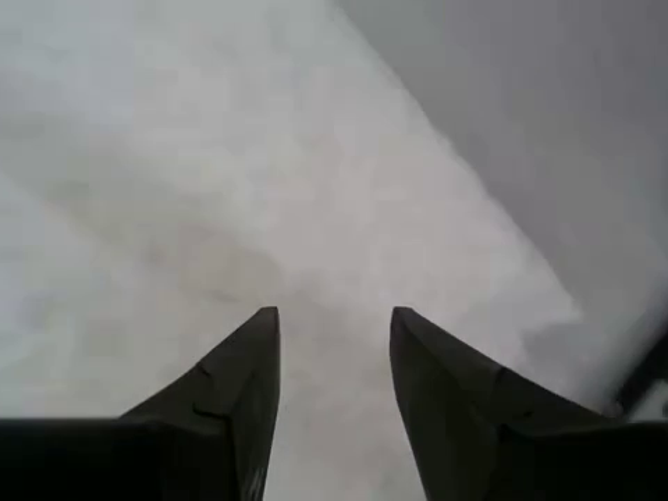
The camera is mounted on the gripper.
Q: How far back from the lens is pixel (465, 382)? Tell me briefly.
A: About 2.8 inches.
Q: Is the camera closer to pixel (539, 285) than to pixel (491, 395)?
A: No
Q: Give me the range from the camera to pixel (373, 92). Tell me briefly.
A: It's roughly 8.2 inches from the lens.
Q: How far off is pixel (606, 251) from whoever took this picture? Tell me briefly.
A: 10.4 inches, roughly.
Q: Please tell me the depth of pixel (440, 99) as seen from the camera. Tell me briefly.
A: It's about 8.7 inches away.
Q: Tell me the distance from the viewpoint to pixel (163, 258). Tell me briefly.
A: 7.2 inches, roughly.
Q: Between pixel (163, 258) and pixel (373, 92), what's the distance? Tell me briefly.
A: About 4.7 inches apart.
